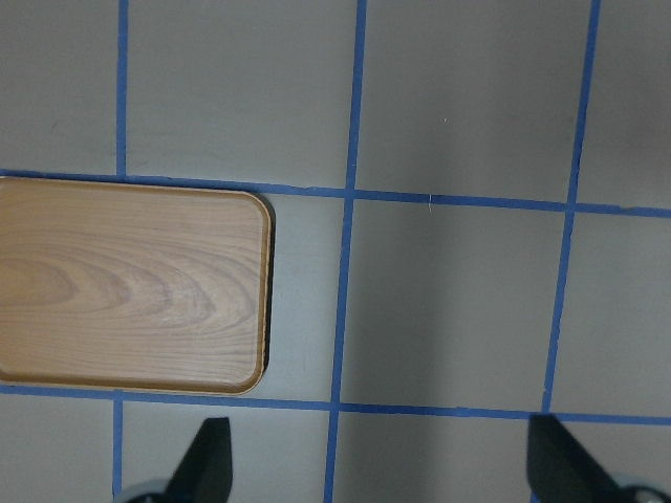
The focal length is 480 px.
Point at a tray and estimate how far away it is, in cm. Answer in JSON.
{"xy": [133, 285], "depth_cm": 52.3}
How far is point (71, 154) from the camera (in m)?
0.508
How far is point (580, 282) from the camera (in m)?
0.538
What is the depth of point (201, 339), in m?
0.532
